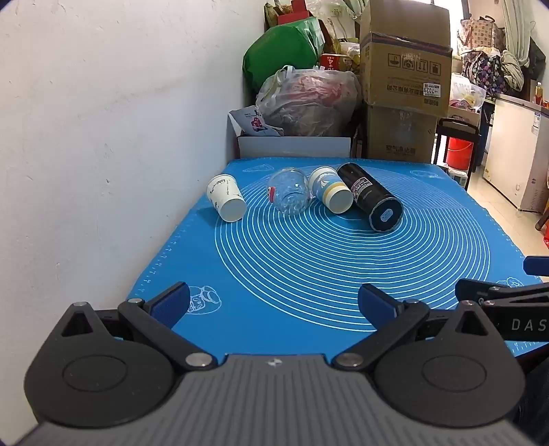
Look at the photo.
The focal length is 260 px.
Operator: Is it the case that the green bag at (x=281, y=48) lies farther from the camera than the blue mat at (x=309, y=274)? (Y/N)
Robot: Y.
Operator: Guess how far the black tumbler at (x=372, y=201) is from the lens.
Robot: 39.6 cm or so.
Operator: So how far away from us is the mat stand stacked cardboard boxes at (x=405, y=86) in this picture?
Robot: 58.4 cm from the camera.
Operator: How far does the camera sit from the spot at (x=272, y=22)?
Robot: About 111.6 cm from the camera.
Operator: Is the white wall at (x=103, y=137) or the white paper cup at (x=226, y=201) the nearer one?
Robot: The white wall is in front.
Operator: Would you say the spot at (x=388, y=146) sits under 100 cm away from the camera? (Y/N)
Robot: Y.
